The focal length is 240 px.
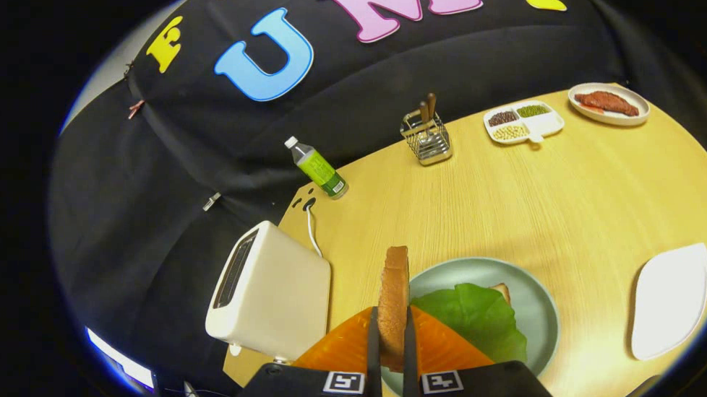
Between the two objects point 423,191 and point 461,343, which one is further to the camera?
point 423,191

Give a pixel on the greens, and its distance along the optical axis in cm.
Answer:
(479,316), 17.4 cm

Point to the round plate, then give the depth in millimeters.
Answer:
(541,302), 154 millimeters

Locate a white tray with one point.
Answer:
(671,298)

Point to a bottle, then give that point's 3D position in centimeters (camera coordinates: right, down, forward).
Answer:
[317, 167], at (-8.9, -8.9, 57.4)

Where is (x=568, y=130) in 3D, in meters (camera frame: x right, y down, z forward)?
(0.378, -0.160, 0.281)

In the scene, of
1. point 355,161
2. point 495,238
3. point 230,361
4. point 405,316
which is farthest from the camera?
point 355,161

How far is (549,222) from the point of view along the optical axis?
0.216 metres

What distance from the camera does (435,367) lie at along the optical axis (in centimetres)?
6.8

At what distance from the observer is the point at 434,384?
0.052 metres

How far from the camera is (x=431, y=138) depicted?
1.386ft

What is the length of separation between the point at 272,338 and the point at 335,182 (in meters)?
0.448

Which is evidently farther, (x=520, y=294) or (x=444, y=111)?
(x=444, y=111)

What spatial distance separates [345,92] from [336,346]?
658 mm

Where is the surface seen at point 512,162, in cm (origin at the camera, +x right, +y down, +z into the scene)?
(25.9, -7.5, 32.6)

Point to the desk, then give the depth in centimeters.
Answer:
(541, 194), 25.0 centimeters

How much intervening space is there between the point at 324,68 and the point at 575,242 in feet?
2.252

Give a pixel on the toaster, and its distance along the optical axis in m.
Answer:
(274, 298), 0.252 m

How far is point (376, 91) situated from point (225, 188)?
79.2 centimetres

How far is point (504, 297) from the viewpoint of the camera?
179mm

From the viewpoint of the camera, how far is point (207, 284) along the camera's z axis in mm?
786

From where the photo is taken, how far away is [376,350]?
3.37 inches

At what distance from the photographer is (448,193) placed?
0.375 m
